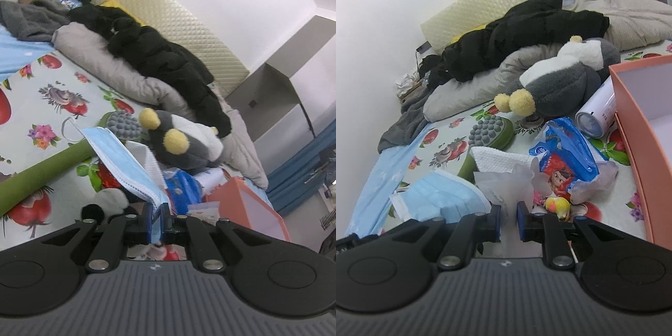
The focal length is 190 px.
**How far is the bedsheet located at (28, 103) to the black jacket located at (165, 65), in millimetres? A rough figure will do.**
485

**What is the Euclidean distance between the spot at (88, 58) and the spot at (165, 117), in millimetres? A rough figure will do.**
317

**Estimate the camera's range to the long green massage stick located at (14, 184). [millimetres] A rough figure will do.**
178

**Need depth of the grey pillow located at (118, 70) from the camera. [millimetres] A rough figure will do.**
549

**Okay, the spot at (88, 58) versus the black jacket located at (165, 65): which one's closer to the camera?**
spot at (88, 58)

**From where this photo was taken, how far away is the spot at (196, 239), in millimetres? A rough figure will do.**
79

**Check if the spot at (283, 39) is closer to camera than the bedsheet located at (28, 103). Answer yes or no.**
no

